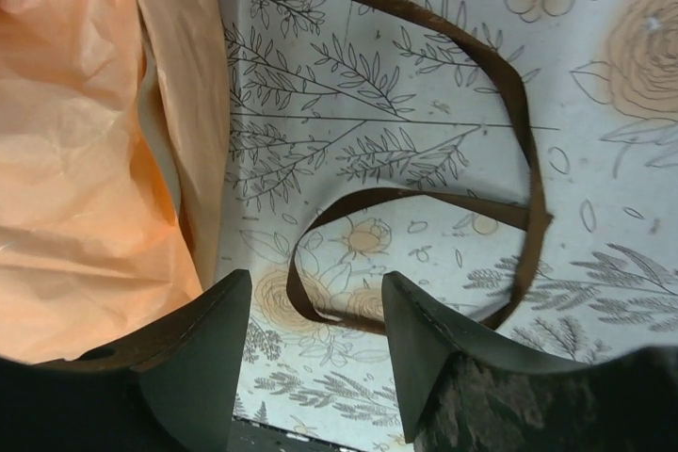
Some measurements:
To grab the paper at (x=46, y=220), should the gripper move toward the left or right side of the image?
Left.
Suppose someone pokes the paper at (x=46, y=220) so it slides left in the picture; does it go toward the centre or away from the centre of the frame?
Away from the centre.
